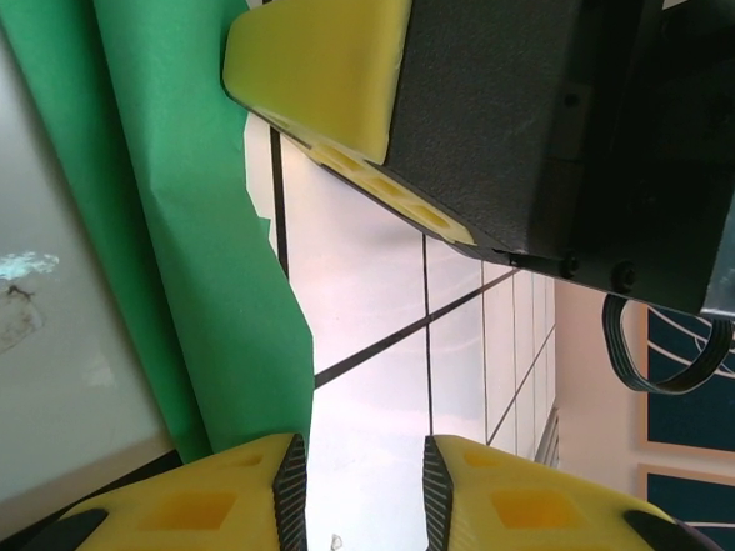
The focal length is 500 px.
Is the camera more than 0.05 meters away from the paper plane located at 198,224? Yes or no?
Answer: yes
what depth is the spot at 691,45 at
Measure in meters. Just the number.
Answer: 0.099
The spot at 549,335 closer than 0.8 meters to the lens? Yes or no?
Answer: yes
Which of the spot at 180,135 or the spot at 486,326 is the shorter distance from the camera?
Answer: spot at 180,135
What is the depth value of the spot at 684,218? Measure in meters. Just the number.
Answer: 0.087
